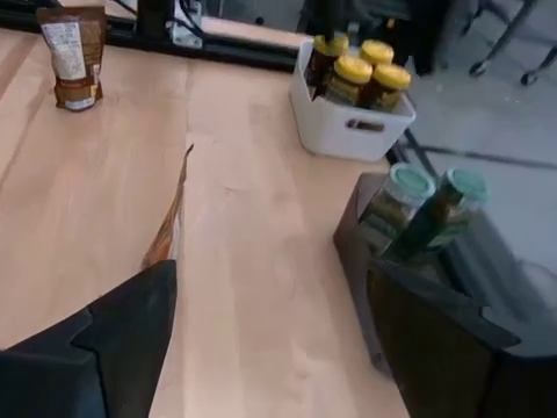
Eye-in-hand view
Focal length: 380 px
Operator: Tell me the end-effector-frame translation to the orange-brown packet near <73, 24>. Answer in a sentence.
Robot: The hand-frame displacement from the fingertips to the orange-brown packet near <73, 24> is 0.192 m to the left, 0.104 m up and 0.371 m forward.
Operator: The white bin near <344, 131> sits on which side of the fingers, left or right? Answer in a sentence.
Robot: Aligning the TCP with the white bin near <344, 131> requires a shift to the right.
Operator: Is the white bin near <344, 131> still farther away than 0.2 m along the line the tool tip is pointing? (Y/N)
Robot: Y
